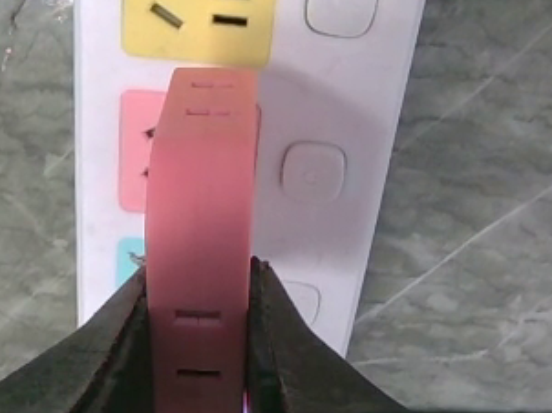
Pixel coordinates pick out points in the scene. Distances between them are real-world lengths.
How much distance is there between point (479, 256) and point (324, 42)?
98mm

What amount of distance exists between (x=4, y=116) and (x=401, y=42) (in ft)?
0.38

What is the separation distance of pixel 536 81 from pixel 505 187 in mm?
33

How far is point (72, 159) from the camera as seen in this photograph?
210 mm

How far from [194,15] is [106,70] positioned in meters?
0.03

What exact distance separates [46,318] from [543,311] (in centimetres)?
16.4

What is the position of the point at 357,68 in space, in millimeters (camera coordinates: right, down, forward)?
(18, -32, 166)

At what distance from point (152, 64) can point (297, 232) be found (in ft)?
0.19

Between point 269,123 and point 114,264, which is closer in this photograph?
point 269,123

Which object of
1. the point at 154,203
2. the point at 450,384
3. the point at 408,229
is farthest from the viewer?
the point at 450,384

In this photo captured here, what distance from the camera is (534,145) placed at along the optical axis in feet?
0.68

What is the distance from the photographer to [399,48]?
16.4cm

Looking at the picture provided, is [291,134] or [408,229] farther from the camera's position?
[408,229]

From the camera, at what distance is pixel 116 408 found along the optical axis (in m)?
0.08

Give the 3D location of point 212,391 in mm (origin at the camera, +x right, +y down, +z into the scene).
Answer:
(-7, 21, 83)

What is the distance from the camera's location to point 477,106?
20.2 cm

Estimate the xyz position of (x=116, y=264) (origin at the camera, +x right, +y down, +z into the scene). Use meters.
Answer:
(-0.043, 0.015, 0.192)

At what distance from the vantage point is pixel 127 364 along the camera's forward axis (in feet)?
0.30

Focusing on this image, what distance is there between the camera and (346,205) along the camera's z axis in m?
0.18

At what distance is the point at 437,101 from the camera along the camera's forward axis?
0.20 meters

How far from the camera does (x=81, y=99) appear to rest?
169mm

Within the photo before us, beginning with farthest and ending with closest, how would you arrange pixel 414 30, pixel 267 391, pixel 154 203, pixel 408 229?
pixel 408 229 → pixel 414 30 → pixel 154 203 → pixel 267 391

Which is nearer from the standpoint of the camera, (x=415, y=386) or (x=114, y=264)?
(x=114, y=264)
